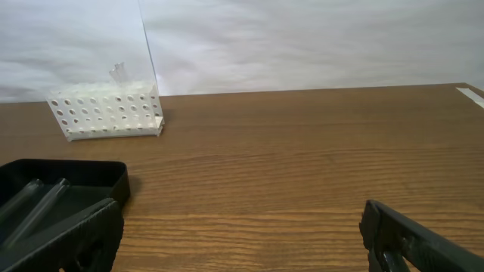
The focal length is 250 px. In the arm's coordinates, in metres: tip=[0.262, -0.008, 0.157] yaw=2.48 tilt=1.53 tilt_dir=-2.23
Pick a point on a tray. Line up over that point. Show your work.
Tray: at (69, 166)
Going straight down, the gripper lands: below the picture
Offset right in the picture ≈ -0.250 m
Offset up in the picture ≈ 0.201 m
Picture right, in the arm's axes = (cos(yaw), sin(yaw)) = (cos(2.48), sin(2.48)) = (-0.789, 0.614)
Picture up, in the arm's axes = (-sin(yaw), cos(yaw)) = (-0.614, -0.789)
Move = offset right * picture right + offset up * picture up = -0.250 * (-0.789, 0.614) + 0.201 * (-0.614, -0.789) = (0.074, -0.312) m
Goal = tip + move = (0.262, -0.008) + (0.074, -0.312) = (0.336, -0.320) m
Distance to move = sqrt(0.074^2 + (-0.312)^2) = 0.321 m
Lined up already (within 0.02 m)? 0.321 >= 0.02, so no
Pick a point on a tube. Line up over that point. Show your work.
Tube: at (118, 72)
Going straight down, the gripper lands: below the picture
Offset right in the picture ≈ -0.223 m
Offset up in the picture ≈ 0.357 m
Picture right, in the arm's axes = (cos(yaw), sin(yaw)) = (cos(2.48), sin(2.48)) = (-0.789, 0.614)
Picture up, in the arm's axes = (-sin(yaw), cos(yaw)) = (-0.614, -0.789)
Move = offset right * picture right + offset up * picture up = -0.223 * (-0.789, 0.614) + 0.357 * (-0.614, -0.789) = (-0.043, -0.419) m
Goal = tip + move = (0.262, -0.008) + (-0.043, -0.419) = (0.219, -0.427) m
Distance to move = sqrt((-0.043)^2 + (-0.419)^2) = 0.421 m
Lined up already (within 0.02 m)? 0.421 >= 0.02, so no
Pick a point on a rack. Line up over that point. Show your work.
Rack: at (107, 110)
Going straight down, the gripper lands: below the picture
Offset right in the picture ≈ -0.253 m
Offset up in the picture ≈ 0.335 m
Picture right, in the arm's axes = (cos(yaw), sin(yaw)) = (cos(2.48), sin(2.48)) = (-0.789, 0.614)
Picture up, in the arm's axes = (-sin(yaw), cos(yaw)) = (-0.614, -0.789)
Move = offset right * picture right + offset up * picture up = -0.253 * (-0.789, 0.614) + 0.335 * (-0.614, -0.789) = (-0.006, -0.420) m
Goal = tip + move = (0.262, -0.008) + (-0.006, -0.420) = (0.256, -0.428) m
Distance to move = sqrt((-0.006)^2 + (-0.420)^2) = 0.420 m
Lined up already (within 0.02 m)? 0.420 >= 0.02, so no
